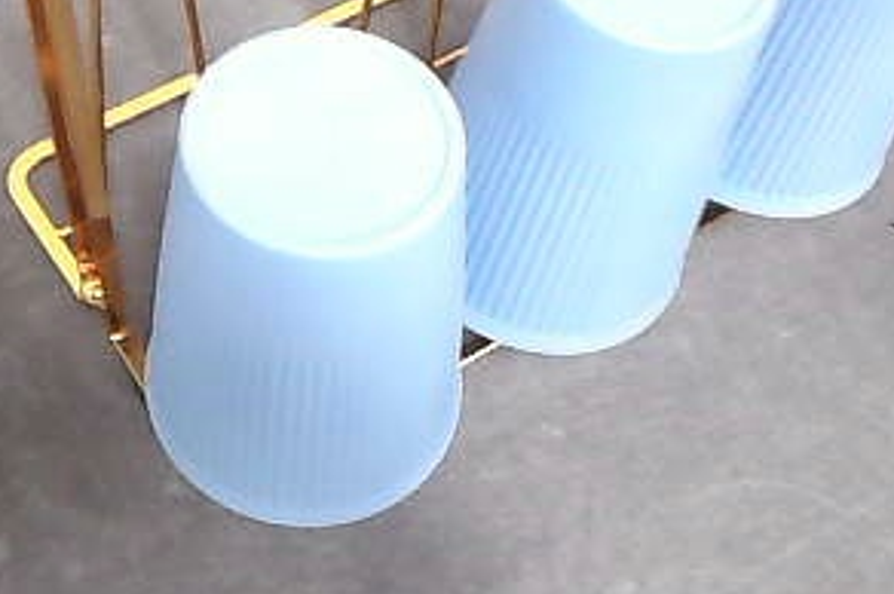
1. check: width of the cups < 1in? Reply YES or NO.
NO
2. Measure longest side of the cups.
about 4.2in
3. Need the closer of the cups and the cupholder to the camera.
the cups
